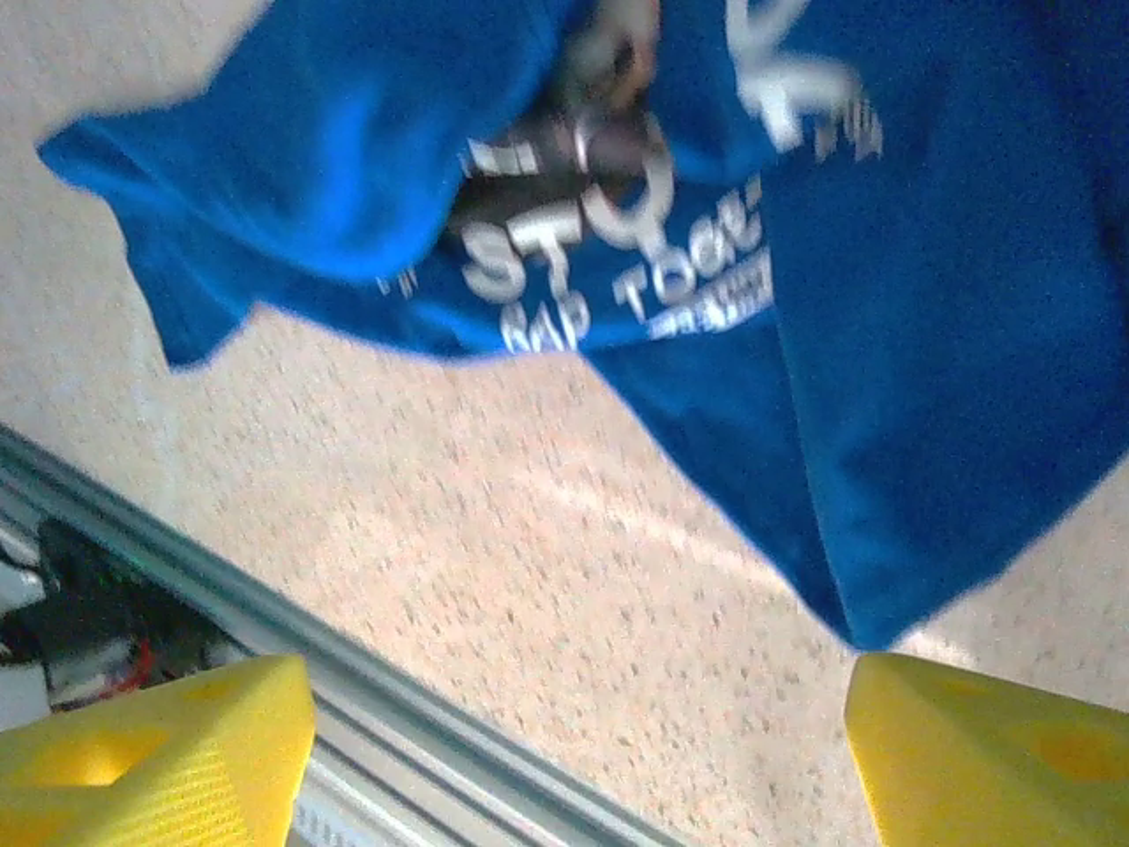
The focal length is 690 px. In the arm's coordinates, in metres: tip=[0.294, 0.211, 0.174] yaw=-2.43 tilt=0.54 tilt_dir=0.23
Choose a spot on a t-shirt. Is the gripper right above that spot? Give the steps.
T-shirt: pixel (935, 300)
Where the gripper would land: (797, 441)
Gap right in the picture ≈ 0.038 m
Gap up in the picture ≈ 0.048 m
Picture right, in the arm's axes = (cos(yaw), sin(yaw)) = (cos(-2.43), sin(-2.43)) = (-0.757, -0.653)
Picture up, in the arm's axes = (-sin(yaw), cos(yaw)) = (0.653, -0.757)
Move = gap right × picture right + gap up × picture up = 0.038 × (-0.757, -0.653) + 0.048 × (0.653, -0.757) = (0.003, -0.061) m
Goal = tip + move = (0.294, 0.211) + (0.003, -0.061) = (0.297, 0.150) m
Length of the move = √(0.003² + (-0.061)²) = 0.061 m
Lined up (within 0.02 m)? 0.061 ≥ 0.02, so no
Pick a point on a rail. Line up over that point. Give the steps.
Rail: pixel (353, 706)
Where the gripper would land: (797, 441)
Gap right in the picture ≈ -0.231 m
Gap up in the picture ≈ -0.179 m
Picture right, in the arm's axes = (cos(yaw), sin(yaw)) = (cos(-2.43), sin(-2.43)) = (-0.757, -0.653)
Picture up, in the arm's axes = (-sin(yaw), cos(yaw)) = (0.653, -0.757)
Move = gap right × picture right + gap up × picture up = -0.231 × (-0.757, -0.653) + (-0.179) × (0.653, -0.757) = (0.058, 0.286) m
Goal = tip + move = (0.294, 0.211) + (0.058, 0.286) = (0.352, 0.497) m
Length of the move = √(0.058² + 0.286²) = 0.292 m
Lined up already (within 0.02 m)? 0.292 ≥ 0.02, so no
